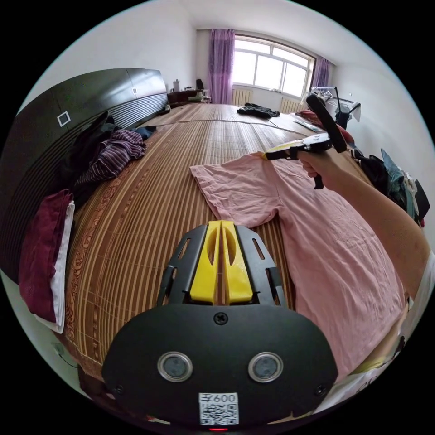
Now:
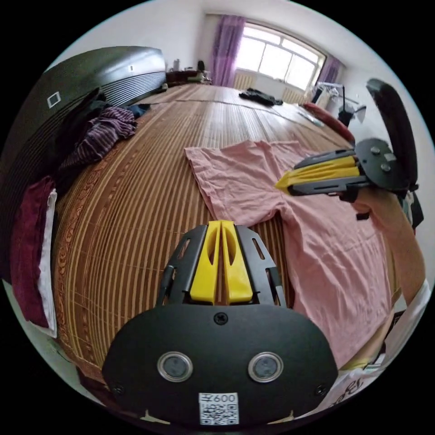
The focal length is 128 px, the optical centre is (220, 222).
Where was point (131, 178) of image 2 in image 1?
[144, 193]
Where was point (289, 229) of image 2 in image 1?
[286, 228]
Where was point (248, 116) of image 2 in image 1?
[246, 131]
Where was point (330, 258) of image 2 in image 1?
[331, 256]
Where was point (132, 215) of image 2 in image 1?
[146, 224]
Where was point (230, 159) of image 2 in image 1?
[231, 172]
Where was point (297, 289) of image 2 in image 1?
[299, 288]
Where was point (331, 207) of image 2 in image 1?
[330, 208]
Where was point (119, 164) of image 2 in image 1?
[133, 182]
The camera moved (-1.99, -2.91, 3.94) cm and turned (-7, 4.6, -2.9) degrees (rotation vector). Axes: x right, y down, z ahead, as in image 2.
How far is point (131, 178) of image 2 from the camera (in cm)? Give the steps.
In image 1: (144, 193)
Lens distortion: too large to triangulate
Depth by eye ≈ 32.8 cm
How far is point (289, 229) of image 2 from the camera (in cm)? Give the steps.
In image 1: (286, 228)
Lens distortion: too large to triangulate
Depth by eye ≈ 30.9 cm
